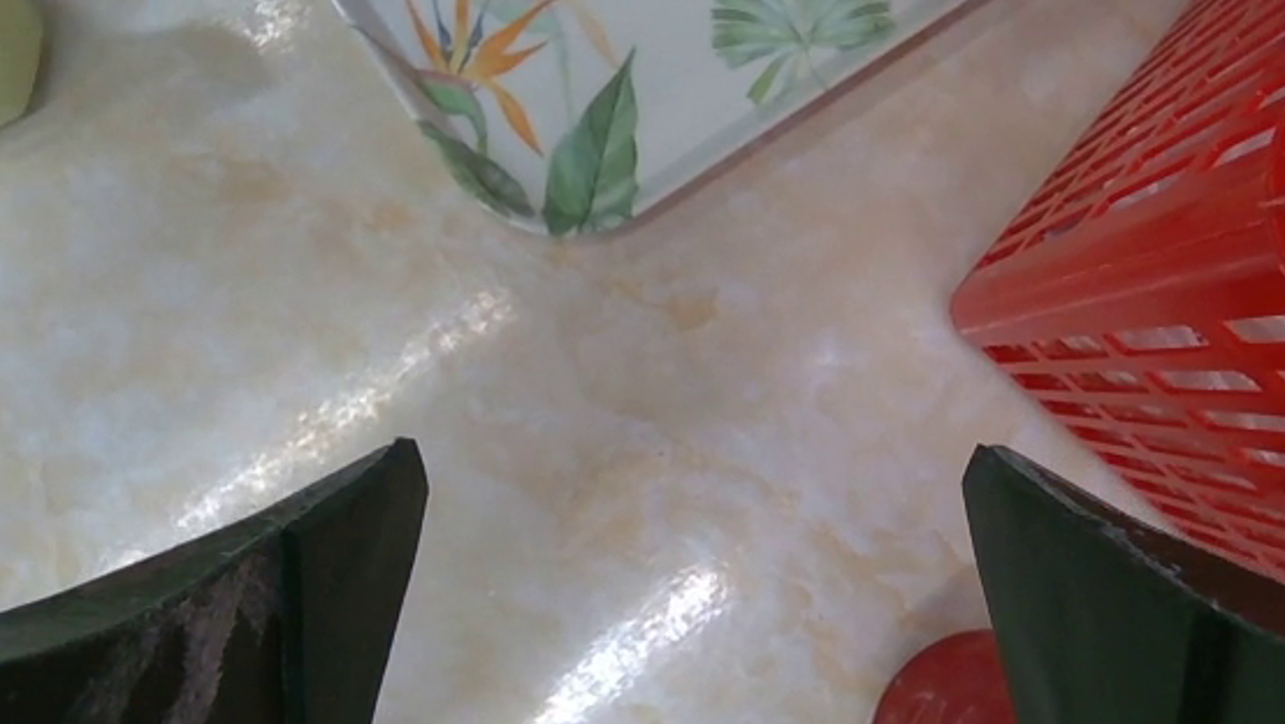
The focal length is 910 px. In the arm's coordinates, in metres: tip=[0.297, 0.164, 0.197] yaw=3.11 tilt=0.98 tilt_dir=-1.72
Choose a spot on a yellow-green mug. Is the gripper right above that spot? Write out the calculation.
Yellow-green mug: at (1, 103)
Going straight down, the gripper lands at: (618, 446)
Gap right in the image ~ -0.205 m
Gap up in the image ~ 0.111 m
Image right, in the arm's axes = (cos(yaw), sin(yaw)) = (cos(3.11), sin(3.11)) = (-1.000, 0.032)
Image up, in the arm's axes = (-sin(yaw), cos(yaw)) = (-0.032, -1.000)
Move = gap right * image right + gap up * image up = -0.205 * (-1.000, 0.032) + 0.111 * (-0.032, -1.000) = (0.201, -0.118) m
Target = tip + move = (0.297, 0.164) + (0.201, -0.118) = (0.498, 0.046) m
Length of the move = sqrt(0.201**2 + (-0.118)**2) = 0.233 m
Lined up (within 0.02 m)? 0.233 >= 0.02, so no
